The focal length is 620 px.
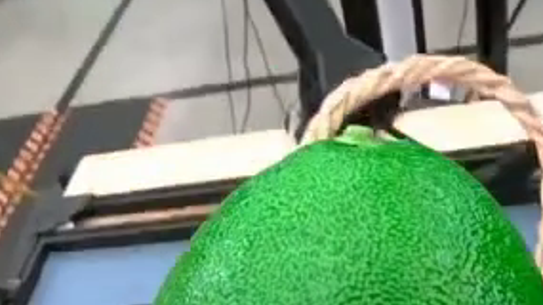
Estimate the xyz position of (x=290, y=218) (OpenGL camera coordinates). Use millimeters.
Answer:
(2, -8, -78)

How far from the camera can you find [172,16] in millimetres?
3500

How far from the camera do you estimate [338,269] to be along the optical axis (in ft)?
0.236

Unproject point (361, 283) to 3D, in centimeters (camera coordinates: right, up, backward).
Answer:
(1.1, -1.5, -7.1)

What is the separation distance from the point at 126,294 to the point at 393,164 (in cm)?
60.0

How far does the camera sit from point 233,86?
272.8cm

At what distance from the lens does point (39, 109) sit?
2999 millimetres

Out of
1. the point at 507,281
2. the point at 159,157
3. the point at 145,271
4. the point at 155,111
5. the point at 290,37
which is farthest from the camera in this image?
the point at 155,111

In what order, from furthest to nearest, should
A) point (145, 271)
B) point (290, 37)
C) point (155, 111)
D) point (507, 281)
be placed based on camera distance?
point (155, 111)
point (145, 271)
point (290, 37)
point (507, 281)

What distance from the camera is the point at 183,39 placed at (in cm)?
323.4

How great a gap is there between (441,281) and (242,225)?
0.026m

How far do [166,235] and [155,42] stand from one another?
2.716m

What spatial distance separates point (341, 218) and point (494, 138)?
25.37 inches

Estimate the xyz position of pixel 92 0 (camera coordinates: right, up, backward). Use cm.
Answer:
(-112.1, 93.5, -404.7)

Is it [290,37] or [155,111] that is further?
[155,111]

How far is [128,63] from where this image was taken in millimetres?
3176

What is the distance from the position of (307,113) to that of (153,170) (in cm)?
28.8

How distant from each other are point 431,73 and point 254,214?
174mm

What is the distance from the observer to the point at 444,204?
0.078 metres

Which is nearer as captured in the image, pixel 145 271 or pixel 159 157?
pixel 145 271

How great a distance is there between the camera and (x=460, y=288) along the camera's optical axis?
70 millimetres

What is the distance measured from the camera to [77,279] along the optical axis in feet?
2.231

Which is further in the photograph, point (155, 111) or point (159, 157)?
point (155, 111)
